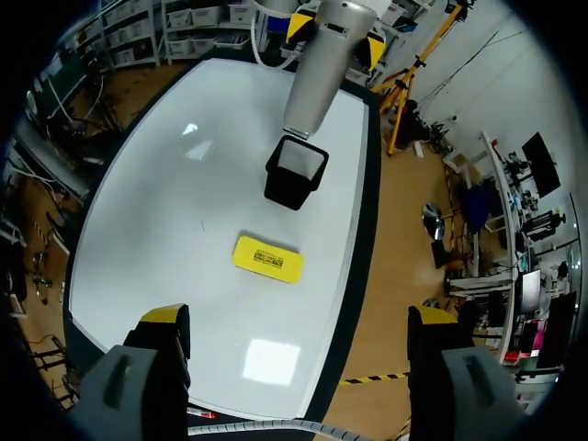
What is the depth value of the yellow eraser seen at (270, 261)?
About 29.5 cm.
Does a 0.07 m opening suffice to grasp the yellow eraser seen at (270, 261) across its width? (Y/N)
Y.
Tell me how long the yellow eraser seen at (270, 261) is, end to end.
About 10.8 cm.
